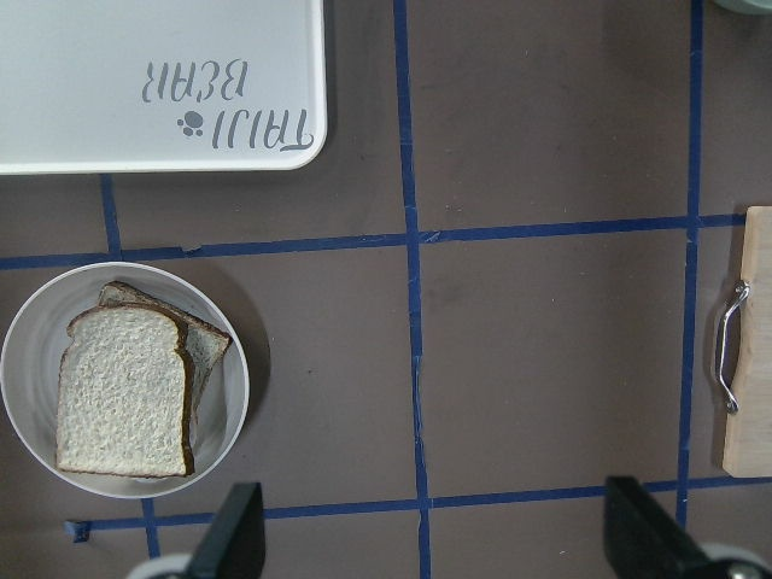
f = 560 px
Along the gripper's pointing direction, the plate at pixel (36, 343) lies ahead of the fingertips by 29.7 cm.
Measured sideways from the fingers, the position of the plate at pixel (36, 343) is 30.1 cm left.
